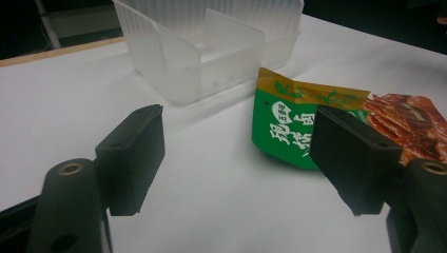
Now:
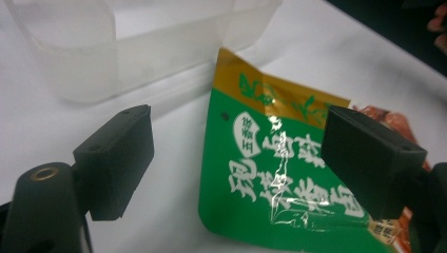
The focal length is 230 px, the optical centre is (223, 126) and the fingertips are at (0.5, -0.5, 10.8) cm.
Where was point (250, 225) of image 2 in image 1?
[286, 154]
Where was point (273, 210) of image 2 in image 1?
[303, 151]
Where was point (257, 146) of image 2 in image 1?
[290, 118]
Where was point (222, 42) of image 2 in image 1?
[261, 64]
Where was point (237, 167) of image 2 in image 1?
[276, 127]
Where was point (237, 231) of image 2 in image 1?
[278, 153]
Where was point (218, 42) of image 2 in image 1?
[258, 64]
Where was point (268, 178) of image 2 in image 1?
[298, 135]
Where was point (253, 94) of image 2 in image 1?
[286, 92]
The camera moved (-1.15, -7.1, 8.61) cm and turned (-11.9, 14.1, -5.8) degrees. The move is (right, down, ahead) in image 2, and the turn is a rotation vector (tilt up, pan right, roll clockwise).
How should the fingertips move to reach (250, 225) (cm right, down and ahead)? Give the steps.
Match in image 1: (286, 154)
Lens distortion: small
Without the rotation = (286, 154) rotated by (11.9, -14.1, 5.8) degrees = (227, 109)
Parallax in y = 109 - 225 = -116 px
Pixels from centre = 109 - 126 = -17 px
Depth = (focal length × move down - pixels from centre × move ahead) / parallax = (230 × (-7.1) - (-17) × 8.61) / (-116) = (-1633 - (-146.37)) / (-116) = -1486.63 / (-116) = 12.8 cm
Right of the camera = (x - centre x) × depth / focal length = (250 - 223) × 12.8 / 230 = 1.5 cm
Down from the camera = (y - centre y) × depth / focal length = (225 - 126) × 12.8 / 230 = 5.5 cm
Offset = (right, down, depth) - fingertips = (1.5, 5.5, 12.8) - (0.5, -0.5, 10.8) = (1.0, 6.0, 2.0) cm
Would closing now pinch that exact spot? no
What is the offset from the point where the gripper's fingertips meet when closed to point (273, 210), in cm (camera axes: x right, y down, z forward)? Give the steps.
Match in image 1: (303, 151)
Lens distortion: small
Without the rotation = (303, 151) rotated by (11.9, -14.1, 5.8) degrees = (243, 108)
Parallax in y = 108 - 210 = -102 px
Pixels from centre = 108 - 126 = -18 px
Depth = (focal length × move down - pixels from centre × move ahead) / parallax = (230 × (-7.1) - (-18) × 8.61) / (-102) = (-1633 - (-154.98)) / (-102) = -1478.02 / (-102) = 14.5 cm
Right of the camera = (x - centre x) × depth / focal length = (273 - 223) × 14.5 / 230 = 3.2 cm
Down from the camera = (y - centre y) × depth / focal length = (210 - 126) × 14.5 / 230 = 5.3 cm
Offset = (right, down, depth) - fingertips = (3.2, 5.3, 14.5) - (0.5, -0.5, 10.8) = (2.7, 5.8, 3.7) cm
Would closing now pinch that exact spot? no
